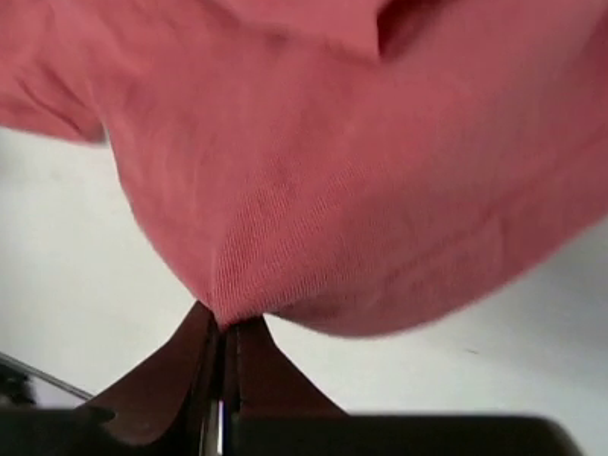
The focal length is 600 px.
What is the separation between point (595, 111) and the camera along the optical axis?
0.233m

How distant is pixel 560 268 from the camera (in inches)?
10.85

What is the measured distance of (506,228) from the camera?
0.238 metres

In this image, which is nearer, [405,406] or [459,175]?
[459,175]

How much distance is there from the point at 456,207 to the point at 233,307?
0.398 feet

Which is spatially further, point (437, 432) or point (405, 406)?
point (405, 406)

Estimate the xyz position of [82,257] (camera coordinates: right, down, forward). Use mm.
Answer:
(-167, 22, 437)

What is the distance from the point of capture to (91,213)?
1.355 feet

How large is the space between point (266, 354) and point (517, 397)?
25.1 cm

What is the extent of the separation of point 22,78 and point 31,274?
7.47 inches

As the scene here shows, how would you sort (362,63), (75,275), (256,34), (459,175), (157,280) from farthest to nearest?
(75,275) → (157,280) → (256,34) → (362,63) → (459,175)

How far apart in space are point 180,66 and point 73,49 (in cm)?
10.0

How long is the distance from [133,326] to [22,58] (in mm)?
203

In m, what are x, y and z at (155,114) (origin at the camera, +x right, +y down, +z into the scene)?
(-0.067, -0.051, 0.266)

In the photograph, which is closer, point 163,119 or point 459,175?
point 459,175

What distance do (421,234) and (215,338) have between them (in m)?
0.121

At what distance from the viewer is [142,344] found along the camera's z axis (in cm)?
44.3

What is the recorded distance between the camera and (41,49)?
349 millimetres

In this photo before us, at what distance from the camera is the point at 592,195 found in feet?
0.794

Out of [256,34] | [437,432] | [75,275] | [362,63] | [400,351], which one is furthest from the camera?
[75,275]

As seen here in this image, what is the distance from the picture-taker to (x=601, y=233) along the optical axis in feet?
0.860

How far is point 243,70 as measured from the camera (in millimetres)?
261

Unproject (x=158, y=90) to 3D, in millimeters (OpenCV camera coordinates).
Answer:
(-68, -65, 276)
